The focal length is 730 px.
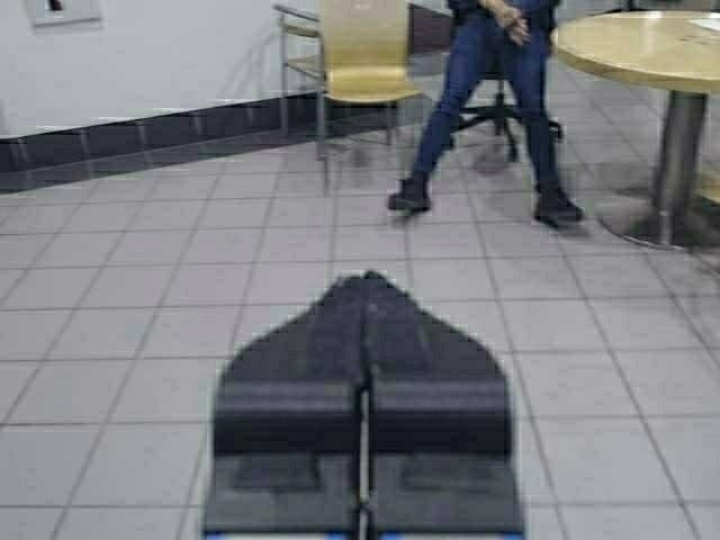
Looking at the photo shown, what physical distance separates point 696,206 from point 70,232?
2384 mm

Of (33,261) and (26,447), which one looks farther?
(33,261)

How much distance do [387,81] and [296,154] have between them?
593mm

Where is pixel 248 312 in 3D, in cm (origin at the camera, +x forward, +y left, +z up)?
(225.5, 44.5, -18.8)

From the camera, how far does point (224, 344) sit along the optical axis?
6.923 ft

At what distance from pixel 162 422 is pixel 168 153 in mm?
1860

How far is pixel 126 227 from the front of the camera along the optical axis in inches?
109.38

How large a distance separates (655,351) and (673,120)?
2.948 feet

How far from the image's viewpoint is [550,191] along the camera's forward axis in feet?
8.71

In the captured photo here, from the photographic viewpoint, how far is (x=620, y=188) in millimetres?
2951

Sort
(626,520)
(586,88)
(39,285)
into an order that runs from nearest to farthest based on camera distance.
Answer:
1. (626,520)
2. (39,285)
3. (586,88)

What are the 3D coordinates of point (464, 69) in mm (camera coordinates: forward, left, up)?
(2912, -287, 731)

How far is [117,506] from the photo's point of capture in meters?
1.61

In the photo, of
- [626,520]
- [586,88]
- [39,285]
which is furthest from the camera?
[586,88]

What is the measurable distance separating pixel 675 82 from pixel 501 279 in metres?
0.79

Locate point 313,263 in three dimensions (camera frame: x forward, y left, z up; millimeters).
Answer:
(2490, 269, -42)

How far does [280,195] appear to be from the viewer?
116.94 inches

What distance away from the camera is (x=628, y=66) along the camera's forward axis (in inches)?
86.56

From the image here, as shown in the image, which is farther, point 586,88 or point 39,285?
point 586,88

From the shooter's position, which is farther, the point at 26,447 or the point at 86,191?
the point at 86,191

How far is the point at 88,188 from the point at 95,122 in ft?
1.25

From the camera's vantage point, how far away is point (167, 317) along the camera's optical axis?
2.25 m

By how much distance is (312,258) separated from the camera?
8.278 feet
